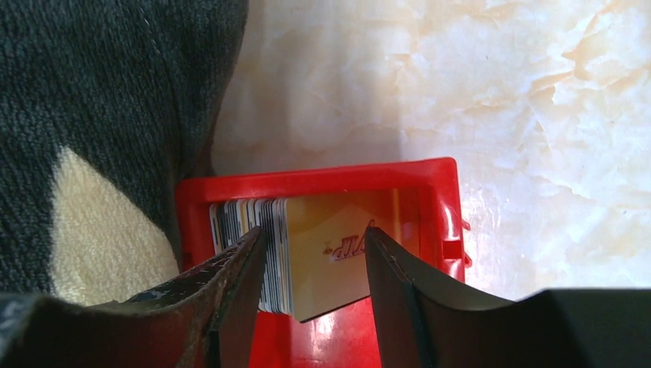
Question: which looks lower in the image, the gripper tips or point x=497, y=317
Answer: point x=497, y=317

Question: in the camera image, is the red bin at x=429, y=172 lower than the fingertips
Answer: no

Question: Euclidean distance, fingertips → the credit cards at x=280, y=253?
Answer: 19 millimeters

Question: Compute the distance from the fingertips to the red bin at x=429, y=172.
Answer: 55 millimeters

